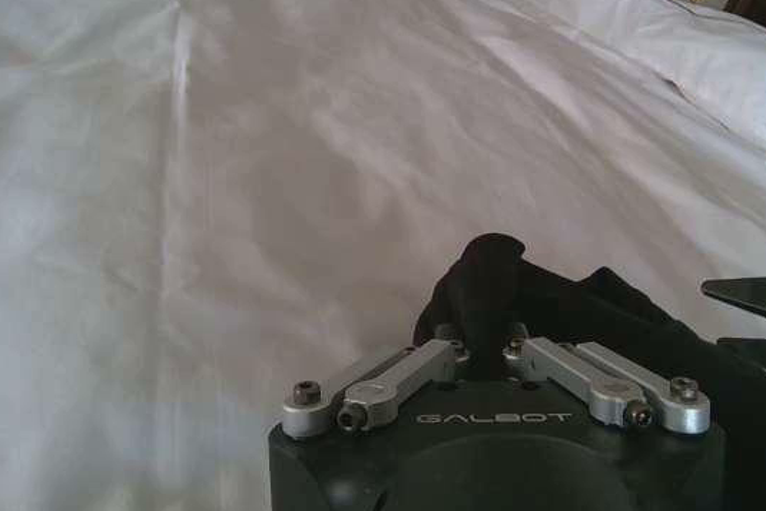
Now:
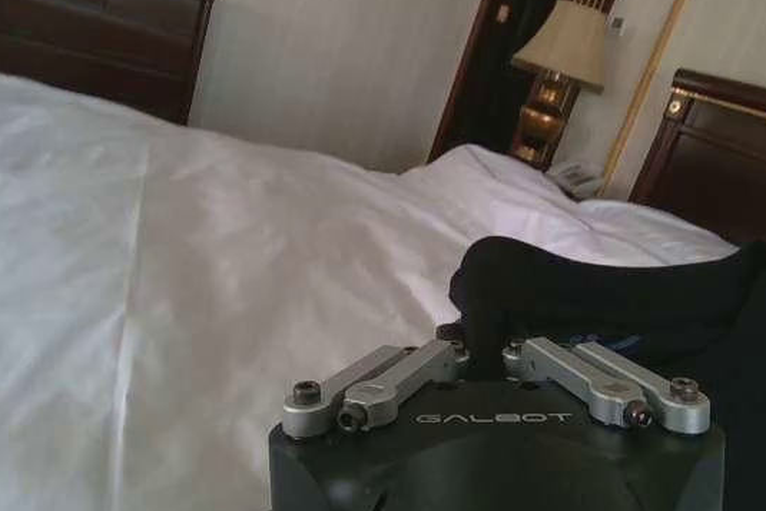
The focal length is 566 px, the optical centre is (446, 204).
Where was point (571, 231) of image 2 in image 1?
[668, 13]
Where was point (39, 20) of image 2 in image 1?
out of view
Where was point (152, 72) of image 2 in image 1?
out of view
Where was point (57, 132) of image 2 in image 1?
out of view
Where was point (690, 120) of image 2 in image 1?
out of view
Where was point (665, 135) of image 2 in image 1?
out of view
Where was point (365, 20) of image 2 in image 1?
out of view
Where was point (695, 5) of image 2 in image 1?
out of view
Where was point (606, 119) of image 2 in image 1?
out of view
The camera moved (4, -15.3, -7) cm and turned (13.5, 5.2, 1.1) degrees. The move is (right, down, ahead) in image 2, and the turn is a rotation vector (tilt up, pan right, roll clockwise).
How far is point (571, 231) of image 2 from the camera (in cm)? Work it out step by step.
Match in image 1: (668, 13)
Lens distortion: small
With the camera's turn undone = (668, 13) rotated by (-13.5, -5.2, -1.1) degrees = (599, 153)
Disparity in y = 153 - 231 = -78 px
Pixels from centre = 153 - 204 = -51 px
Depth = (focal length * move down - pixels from centre * move ahead) / disparity = (566 * (-15.3) - (-51) * (-7)) / (-78) = (-8659.8 - 357) / (-78) = -9016.8 / (-78) = 115.6 cm
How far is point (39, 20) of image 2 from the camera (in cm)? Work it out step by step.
Match in image 1: out of view, so can't triangulate
Depth by eye ≈ 222.2 cm
